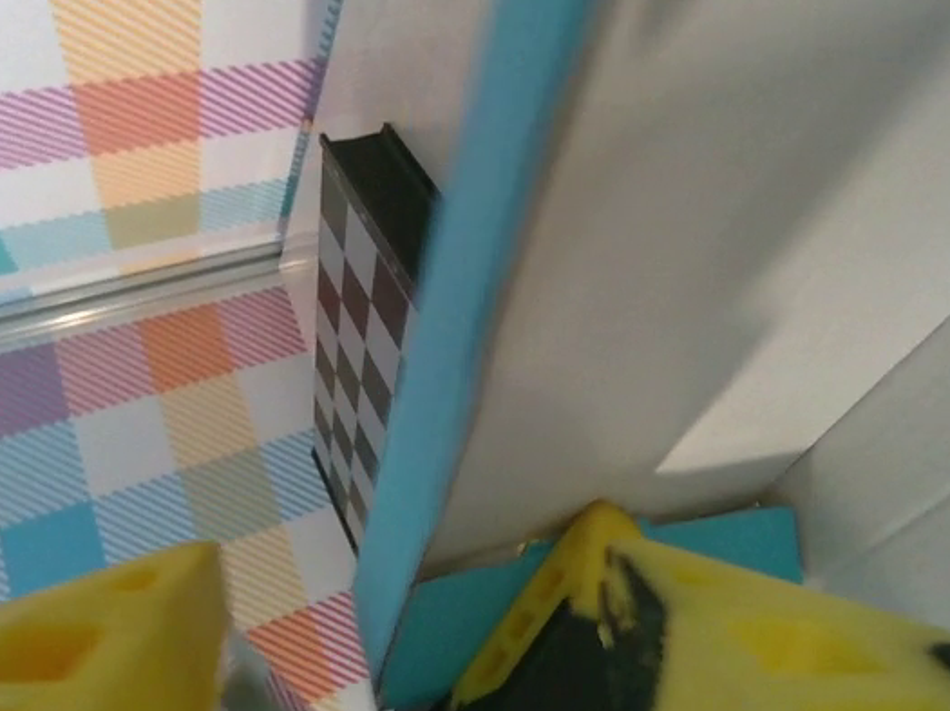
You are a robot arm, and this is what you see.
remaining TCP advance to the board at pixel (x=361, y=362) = 0.321 meters.
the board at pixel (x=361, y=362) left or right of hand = Left.
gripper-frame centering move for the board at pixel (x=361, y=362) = Left by 0.028 meters, then down by 0.156 meters.
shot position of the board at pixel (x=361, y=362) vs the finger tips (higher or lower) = Higher.
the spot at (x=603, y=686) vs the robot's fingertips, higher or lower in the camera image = Lower.
